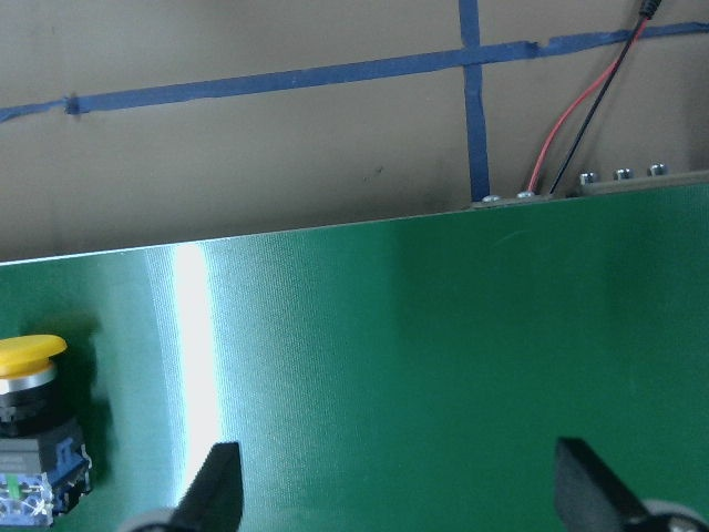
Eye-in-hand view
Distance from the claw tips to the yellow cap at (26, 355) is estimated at 0.174 metres.
